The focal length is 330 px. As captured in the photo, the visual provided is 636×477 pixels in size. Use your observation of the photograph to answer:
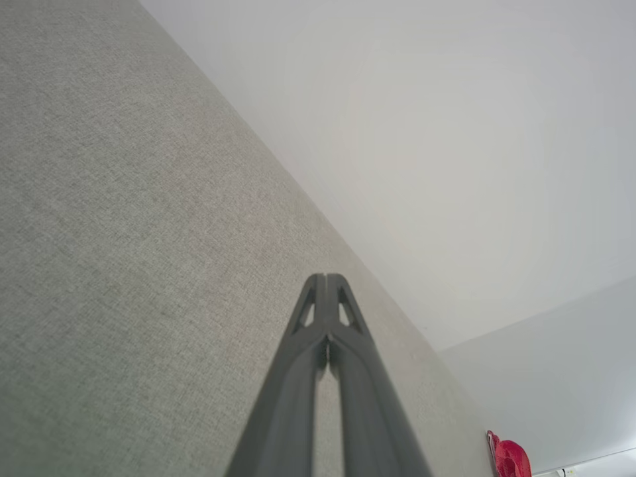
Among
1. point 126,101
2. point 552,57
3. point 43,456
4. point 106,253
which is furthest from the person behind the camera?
point 552,57

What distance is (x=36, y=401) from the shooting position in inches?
5.31

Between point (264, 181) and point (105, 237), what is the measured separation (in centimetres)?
19.1

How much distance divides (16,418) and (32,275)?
6.1 centimetres

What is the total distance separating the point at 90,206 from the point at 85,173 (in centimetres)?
2.3

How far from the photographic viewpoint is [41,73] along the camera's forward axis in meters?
0.210

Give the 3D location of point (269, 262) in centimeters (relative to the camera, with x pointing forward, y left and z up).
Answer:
(28.4, 4.1, -2.1)

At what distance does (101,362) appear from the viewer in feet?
0.518

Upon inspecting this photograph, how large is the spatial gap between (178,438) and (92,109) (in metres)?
0.218

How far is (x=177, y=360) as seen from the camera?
184mm

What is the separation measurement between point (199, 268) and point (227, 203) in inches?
3.02

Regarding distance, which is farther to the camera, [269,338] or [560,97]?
[560,97]

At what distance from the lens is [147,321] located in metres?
0.182

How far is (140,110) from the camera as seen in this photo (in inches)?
10.34

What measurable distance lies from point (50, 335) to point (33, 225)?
56 mm

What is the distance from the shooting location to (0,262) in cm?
14.5

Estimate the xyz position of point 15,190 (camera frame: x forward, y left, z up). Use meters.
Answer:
(0.163, 0.152, 0.024)

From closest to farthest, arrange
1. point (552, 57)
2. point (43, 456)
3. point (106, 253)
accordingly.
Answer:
point (43, 456)
point (106, 253)
point (552, 57)

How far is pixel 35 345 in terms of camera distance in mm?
142

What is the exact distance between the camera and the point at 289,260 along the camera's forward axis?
1.014ft

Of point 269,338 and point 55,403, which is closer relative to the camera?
point 55,403

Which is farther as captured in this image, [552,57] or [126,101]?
[552,57]

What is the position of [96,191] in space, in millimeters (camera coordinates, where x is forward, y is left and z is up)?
(196, 132, 28)
